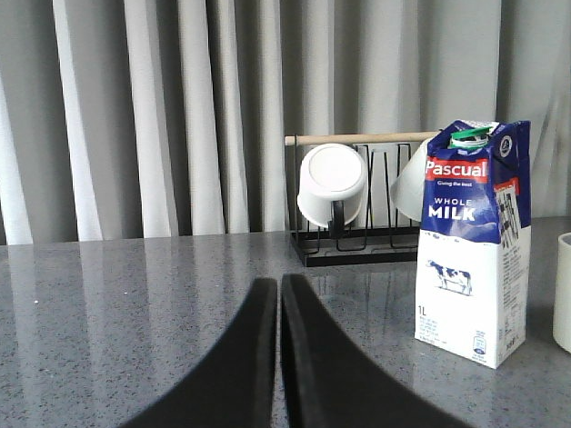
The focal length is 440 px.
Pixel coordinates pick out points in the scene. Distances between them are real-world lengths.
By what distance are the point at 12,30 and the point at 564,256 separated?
0.79 m

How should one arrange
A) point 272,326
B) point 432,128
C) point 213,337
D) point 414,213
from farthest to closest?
point 432,128 → point 414,213 → point 213,337 → point 272,326

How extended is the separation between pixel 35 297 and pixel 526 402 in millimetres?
518

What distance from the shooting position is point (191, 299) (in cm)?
52.4

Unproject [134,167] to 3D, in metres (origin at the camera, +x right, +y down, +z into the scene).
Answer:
(-0.261, -0.080, 0.770)

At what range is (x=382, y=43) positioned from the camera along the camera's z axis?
695 mm

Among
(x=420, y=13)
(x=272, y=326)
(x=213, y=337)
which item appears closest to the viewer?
(x=272, y=326)

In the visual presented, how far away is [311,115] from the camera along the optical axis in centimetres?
74.0

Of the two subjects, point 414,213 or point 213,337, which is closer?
point 213,337

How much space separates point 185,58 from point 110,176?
23.2cm

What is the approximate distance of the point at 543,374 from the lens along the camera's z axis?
1.208 ft

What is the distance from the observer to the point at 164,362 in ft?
1.30

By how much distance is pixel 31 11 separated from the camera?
689 millimetres

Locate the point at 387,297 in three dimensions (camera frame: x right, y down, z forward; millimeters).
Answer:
(118, 96, 519)

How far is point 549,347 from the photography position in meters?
0.41

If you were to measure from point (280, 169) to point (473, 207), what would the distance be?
1.433 feet

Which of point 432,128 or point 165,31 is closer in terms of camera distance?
point 165,31

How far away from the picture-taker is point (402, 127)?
0.73 meters

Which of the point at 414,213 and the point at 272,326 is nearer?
the point at 272,326

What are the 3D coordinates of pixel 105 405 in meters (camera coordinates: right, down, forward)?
(-0.134, 0.143, 0.342)

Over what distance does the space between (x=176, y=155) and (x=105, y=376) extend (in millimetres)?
454

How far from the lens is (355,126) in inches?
29.92

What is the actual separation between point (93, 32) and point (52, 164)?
227mm
